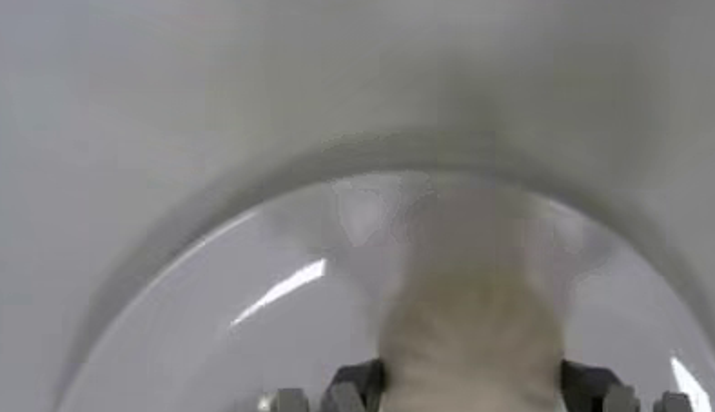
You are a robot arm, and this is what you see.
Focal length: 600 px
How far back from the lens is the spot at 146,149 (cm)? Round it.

30 centimetres.

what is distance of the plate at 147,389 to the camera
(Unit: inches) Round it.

11 inches.

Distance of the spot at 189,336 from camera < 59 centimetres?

Yes.

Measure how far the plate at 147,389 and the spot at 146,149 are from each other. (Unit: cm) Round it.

11 centimetres.

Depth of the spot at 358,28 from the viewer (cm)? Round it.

31 centimetres.

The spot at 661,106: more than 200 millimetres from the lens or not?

Yes.

